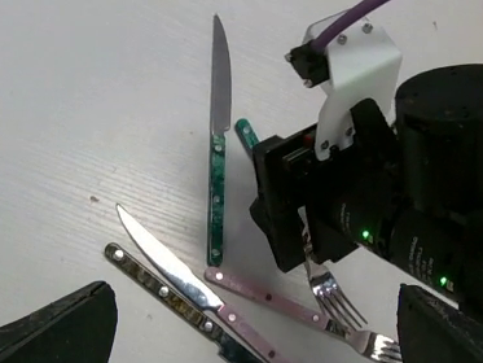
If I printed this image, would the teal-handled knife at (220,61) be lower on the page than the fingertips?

No.

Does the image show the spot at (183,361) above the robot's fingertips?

No.

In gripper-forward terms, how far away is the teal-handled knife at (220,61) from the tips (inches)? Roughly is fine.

13 inches along the approach axis.

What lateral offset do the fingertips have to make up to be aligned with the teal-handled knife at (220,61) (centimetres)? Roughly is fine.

It's 4 centimetres left.

